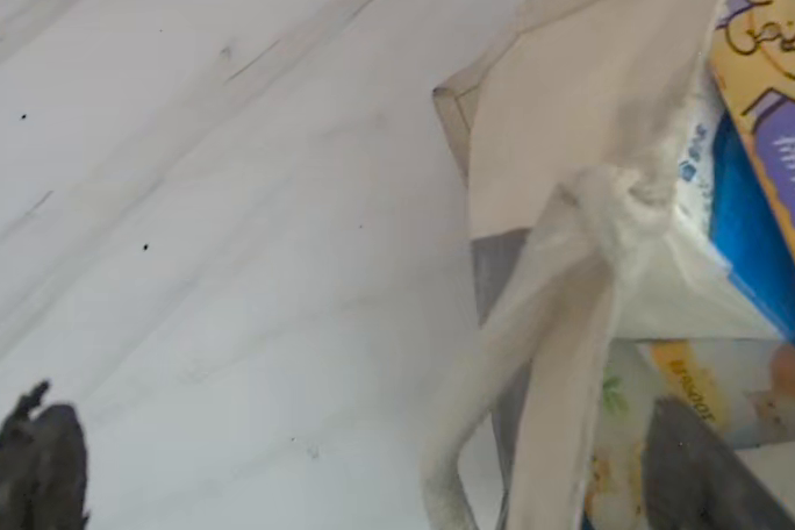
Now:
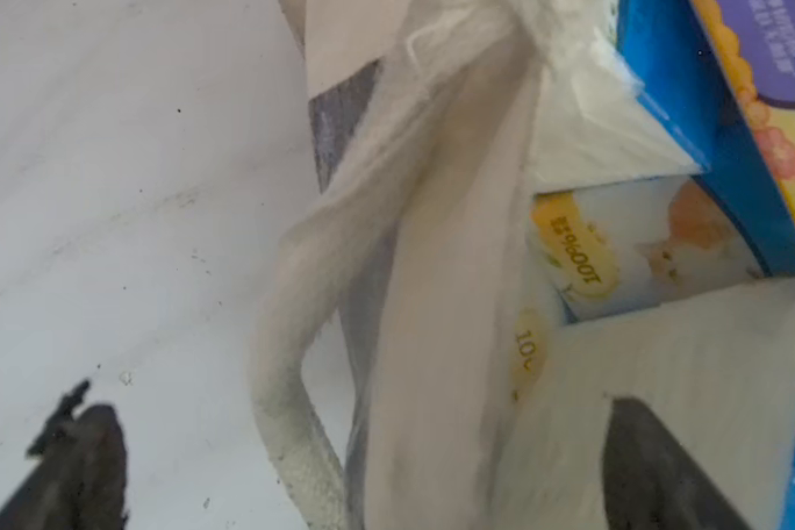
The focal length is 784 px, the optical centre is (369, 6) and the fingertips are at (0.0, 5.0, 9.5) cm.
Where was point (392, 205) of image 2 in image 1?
[527, 346]
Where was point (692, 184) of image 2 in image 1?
[788, 347]
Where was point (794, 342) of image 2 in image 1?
out of view
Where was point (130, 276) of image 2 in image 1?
[321, 363]
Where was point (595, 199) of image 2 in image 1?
[707, 348]
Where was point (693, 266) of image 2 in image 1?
[793, 416]
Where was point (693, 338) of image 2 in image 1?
[785, 477]
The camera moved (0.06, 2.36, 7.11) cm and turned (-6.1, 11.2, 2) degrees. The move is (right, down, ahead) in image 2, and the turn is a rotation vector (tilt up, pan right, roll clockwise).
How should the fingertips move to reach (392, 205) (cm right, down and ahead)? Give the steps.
Match in image 1: (527, 346)
Lens distortion: small, but non-square pixels can throw off triangulation
Depth by eye ≈ 9.7 cm
Right of the camera ≈ 0.3 cm
Down from the camera ≈ 2.3 cm
From the fingertips = (right, down, depth) - fingertips = (0.3, 2.3, 9.7) - (0.0, 5.0, 9.5) = (0.3, -2.7, 0.2) cm
Would closing now pinch that exact spot? no
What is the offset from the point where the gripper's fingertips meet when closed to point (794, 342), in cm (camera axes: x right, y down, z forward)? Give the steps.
Match in image 1: out of view, so can't triangulate
Depth by eye ≈ 16.2 cm
Right of the camera ≈ 8.8 cm
Down from the camera ≈ 6.5 cm
From the fingertips = (right, down, depth) - fingertips = (8.8, 6.5, 16.2) - (0.0, 5.0, 9.5) = (8.8, 1.5, 6.7) cm
Would closing now pinch that exact spot? no
